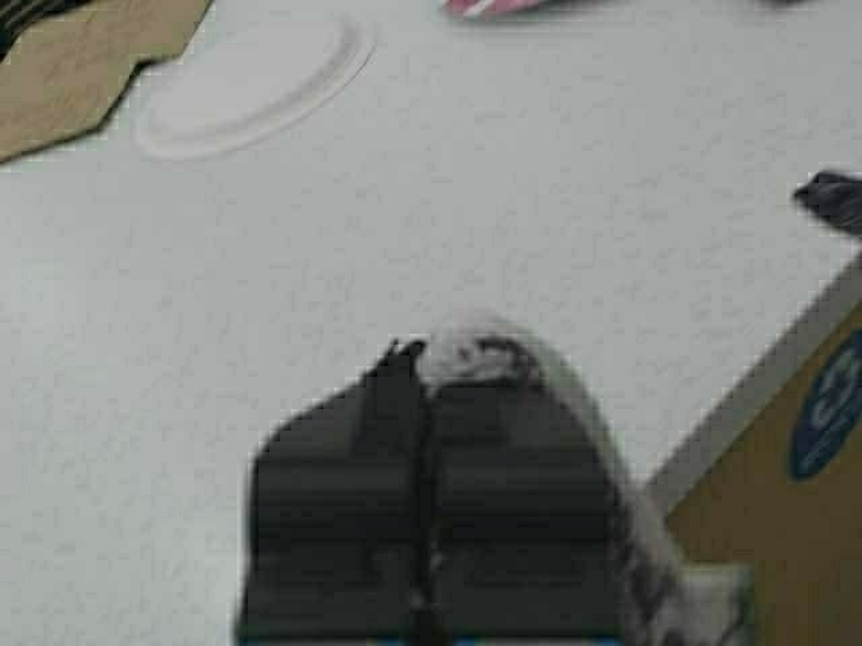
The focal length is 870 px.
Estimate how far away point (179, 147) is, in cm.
65.8
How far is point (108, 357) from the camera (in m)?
0.490
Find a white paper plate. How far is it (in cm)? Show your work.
Pixel: (249, 88)
Opposite edges: (137, 139), (365, 28)
Span in the image = sqrt((365 - 137)^2 + (139 - 28)^2) = 254 px
Physical span ≈ 20.5 cm
Distance = focal length * physical span / span in the image = 870 * 20.5 / 254 = 70.2 cm
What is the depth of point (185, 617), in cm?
34.4
